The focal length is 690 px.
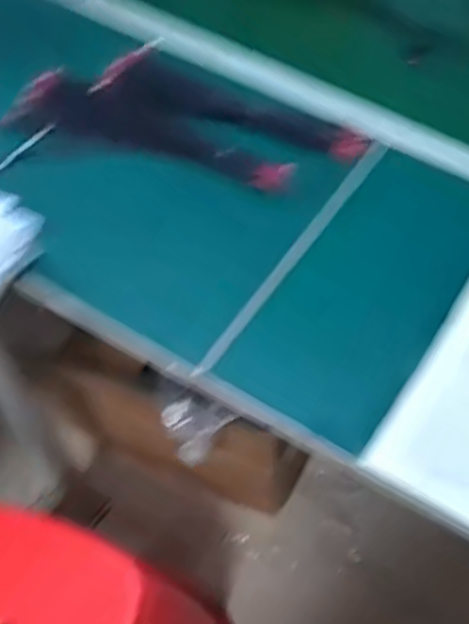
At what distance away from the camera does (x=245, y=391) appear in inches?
27.16

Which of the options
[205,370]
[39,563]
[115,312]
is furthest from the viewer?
[39,563]

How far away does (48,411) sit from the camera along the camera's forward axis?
54.34 inches

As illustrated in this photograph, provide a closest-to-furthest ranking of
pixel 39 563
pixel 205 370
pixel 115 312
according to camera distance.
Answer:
pixel 205 370 → pixel 115 312 → pixel 39 563

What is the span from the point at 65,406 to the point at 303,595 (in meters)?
0.581

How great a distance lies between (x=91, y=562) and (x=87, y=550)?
0.052 feet

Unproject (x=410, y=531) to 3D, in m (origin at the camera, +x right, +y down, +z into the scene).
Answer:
(0.337, 0.419, 1.287)

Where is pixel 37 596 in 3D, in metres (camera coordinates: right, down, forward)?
(-0.227, 0.338, 0.873)

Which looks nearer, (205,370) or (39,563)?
(205,370)

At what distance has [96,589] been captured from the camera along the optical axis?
87.6 cm

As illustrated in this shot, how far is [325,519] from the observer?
1.371m

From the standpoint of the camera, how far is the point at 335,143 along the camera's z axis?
2.783ft

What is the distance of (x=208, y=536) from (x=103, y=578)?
0.562 meters

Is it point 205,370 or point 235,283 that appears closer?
point 205,370

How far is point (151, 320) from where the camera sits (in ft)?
2.660

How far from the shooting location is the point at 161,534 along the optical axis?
143.4cm

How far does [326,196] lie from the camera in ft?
2.694

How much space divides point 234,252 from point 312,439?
10.67 inches

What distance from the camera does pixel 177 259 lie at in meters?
0.827

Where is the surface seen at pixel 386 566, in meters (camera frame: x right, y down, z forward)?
(0.293, 0.486, 1.296)

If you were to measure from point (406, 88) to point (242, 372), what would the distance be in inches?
21.42

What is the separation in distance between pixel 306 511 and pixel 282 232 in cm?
75.4
